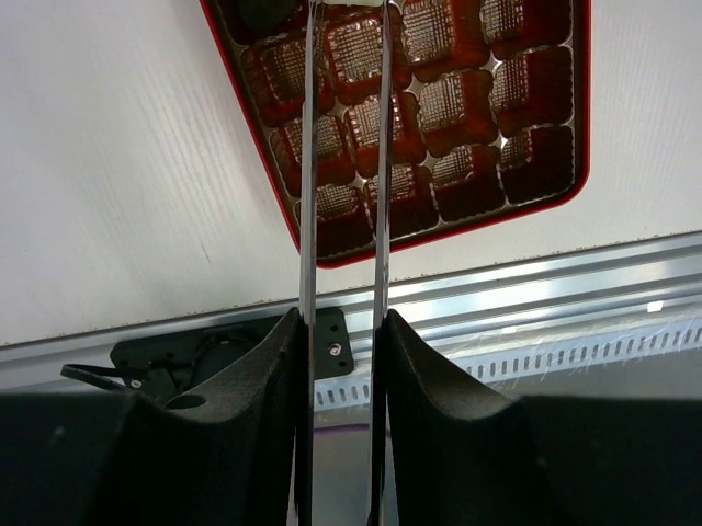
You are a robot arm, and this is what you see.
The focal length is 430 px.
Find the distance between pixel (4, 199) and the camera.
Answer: ~296 mm.
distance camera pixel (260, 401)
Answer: ~72 mm.
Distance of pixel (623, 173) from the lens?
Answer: ~318 mm.
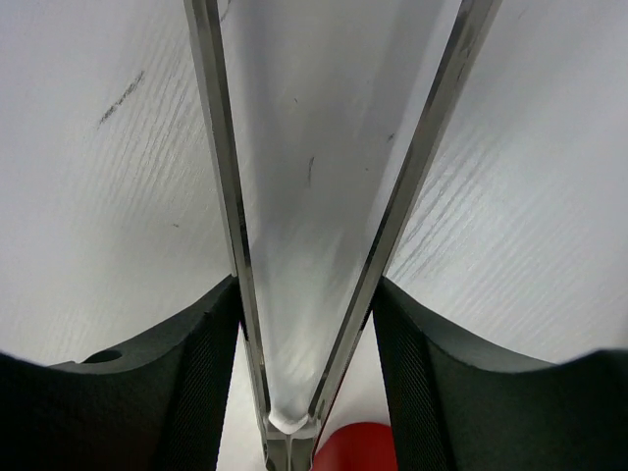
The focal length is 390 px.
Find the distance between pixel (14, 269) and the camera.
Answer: ~156 mm.
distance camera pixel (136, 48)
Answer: ~115 mm.
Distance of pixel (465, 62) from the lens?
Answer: ~115 mm.
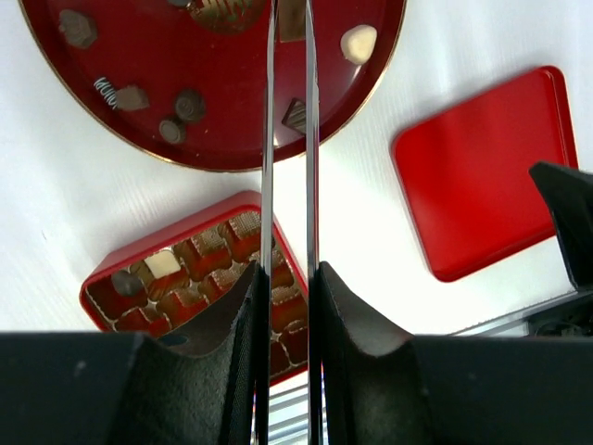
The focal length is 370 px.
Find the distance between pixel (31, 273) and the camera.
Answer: ~359 mm.
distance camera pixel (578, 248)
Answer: ~208 mm.
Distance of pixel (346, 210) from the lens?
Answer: ~381 mm.
